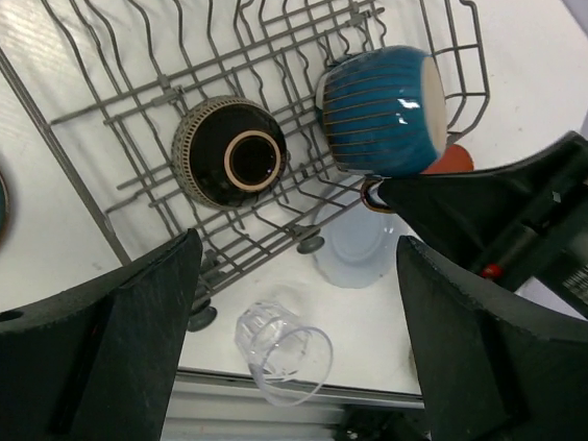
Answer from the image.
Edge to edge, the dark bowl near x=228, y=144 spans 10.4 cm.
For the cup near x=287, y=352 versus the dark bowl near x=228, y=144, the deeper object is the cup.
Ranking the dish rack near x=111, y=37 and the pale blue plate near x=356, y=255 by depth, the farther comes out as the pale blue plate.
